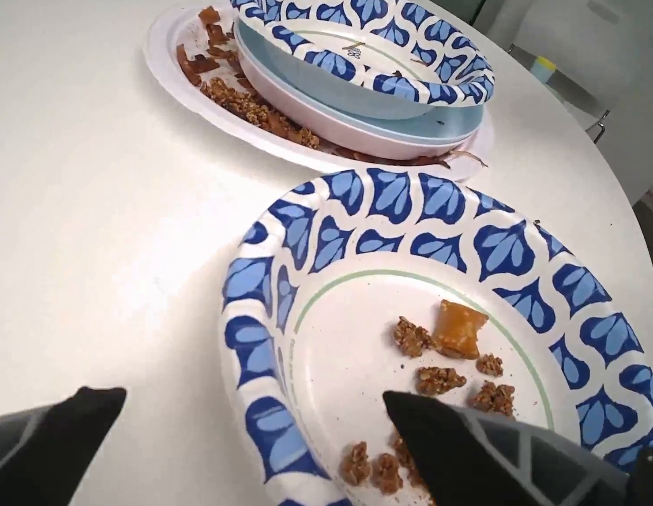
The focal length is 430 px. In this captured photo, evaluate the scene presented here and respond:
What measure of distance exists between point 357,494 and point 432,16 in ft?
1.127

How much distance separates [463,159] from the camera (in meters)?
0.282

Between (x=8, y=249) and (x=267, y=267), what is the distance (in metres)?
0.114

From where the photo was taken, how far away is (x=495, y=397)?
0.596ft

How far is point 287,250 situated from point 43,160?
0.141 meters

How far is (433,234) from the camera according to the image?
0.217 metres

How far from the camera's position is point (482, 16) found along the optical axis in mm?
1873

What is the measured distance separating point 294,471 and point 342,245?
0.114 metres

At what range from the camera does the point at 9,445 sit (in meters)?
0.065

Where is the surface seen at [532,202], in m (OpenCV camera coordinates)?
(0.150, -0.037, 0.323)

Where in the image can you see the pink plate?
(365, 141)

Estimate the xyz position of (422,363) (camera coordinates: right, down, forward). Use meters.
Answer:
(0.042, 0.047, 0.188)

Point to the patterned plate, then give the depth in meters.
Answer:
(360,33), 0.356 meters

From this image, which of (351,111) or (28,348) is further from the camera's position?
(351,111)

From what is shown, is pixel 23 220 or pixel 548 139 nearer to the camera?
pixel 23 220

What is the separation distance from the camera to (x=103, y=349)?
14.6 cm

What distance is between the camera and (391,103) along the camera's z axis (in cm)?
23.7

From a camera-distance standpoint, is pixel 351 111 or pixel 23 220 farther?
pixel 351 111

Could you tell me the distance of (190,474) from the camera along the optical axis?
0.129 meters
